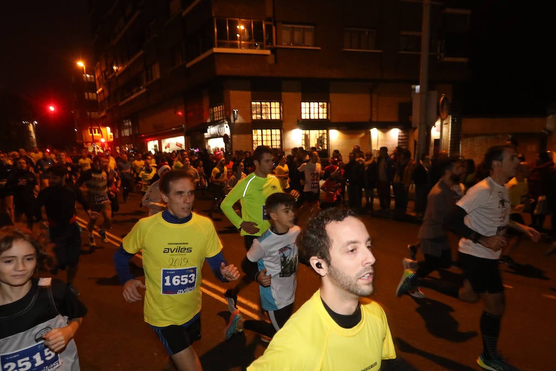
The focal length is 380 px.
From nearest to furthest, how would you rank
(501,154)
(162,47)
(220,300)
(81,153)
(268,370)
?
(268,370), (501,154), (220,300), (81,153), (162,47)

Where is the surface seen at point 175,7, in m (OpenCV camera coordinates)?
(-7.88, -13.55, 29.53)

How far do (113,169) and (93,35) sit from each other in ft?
182

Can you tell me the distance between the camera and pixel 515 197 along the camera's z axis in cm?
790

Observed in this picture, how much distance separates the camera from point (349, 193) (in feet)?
43.9

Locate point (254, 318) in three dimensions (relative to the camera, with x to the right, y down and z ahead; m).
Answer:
(-0.33, 1.88, 5.22)

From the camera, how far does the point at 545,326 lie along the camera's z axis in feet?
15.9

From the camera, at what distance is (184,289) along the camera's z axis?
10.0ft

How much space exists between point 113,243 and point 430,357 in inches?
315

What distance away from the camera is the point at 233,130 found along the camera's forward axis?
80.2ft

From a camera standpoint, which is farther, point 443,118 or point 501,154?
point 443,118

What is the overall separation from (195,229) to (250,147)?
2211cm

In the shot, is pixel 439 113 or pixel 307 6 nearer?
pixel 439 113

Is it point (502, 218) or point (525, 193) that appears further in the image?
point (525, 193)

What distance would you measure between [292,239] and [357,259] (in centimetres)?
216

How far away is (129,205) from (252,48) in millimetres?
13882

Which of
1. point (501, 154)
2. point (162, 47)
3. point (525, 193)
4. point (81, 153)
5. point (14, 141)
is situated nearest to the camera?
point (501, 154)

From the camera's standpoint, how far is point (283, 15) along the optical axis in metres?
24.9

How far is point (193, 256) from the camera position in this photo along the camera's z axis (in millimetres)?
3128

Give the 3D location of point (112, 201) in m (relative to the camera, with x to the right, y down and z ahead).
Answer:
(-4.90, 0.48, 10.97)

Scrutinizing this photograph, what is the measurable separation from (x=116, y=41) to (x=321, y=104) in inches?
1304

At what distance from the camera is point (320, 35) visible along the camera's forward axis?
84.6 feet

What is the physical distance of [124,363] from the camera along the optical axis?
4.16 m
